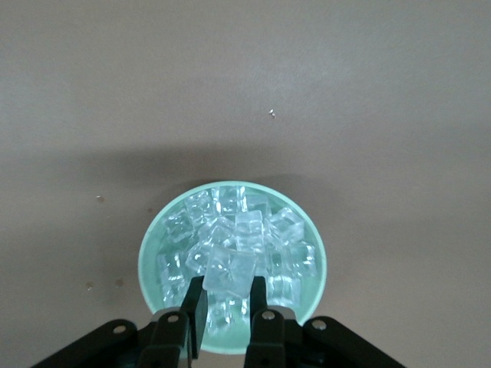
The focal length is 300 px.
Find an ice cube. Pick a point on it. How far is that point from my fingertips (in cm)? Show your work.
Where the fingertips would meet: pixel (227, 293), depth: about 16.4 cm
Ice cube: pixel (285, 225), depth: about 21.6 cm
Forward = object depth - fingertip depth = 21.6 - 16.4 = 5.2 cm
Right of the fingertips: about 3.9 cm
Down from the fingertips: about -3.0 cm
Straight-line distance = sqrt(forward^2 + right^2 + down^2) = sqrt(5.2^2 + 3.9^2 + (-3.0)^2) = 7.2 cm
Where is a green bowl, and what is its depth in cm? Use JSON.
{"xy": [234, 341], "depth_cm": 23.3}
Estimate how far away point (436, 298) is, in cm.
27.8
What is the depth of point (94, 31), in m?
0.23
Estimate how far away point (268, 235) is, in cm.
22.1
